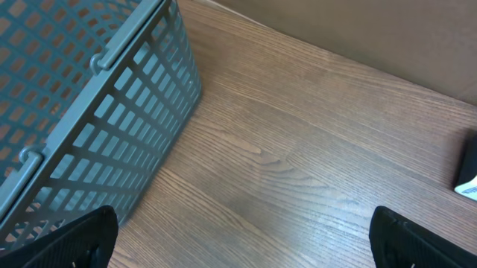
Hey, is the basket at (100, 81) within 30 centimeters of your fingertips right now?
(A) Yes (B) No
=> A
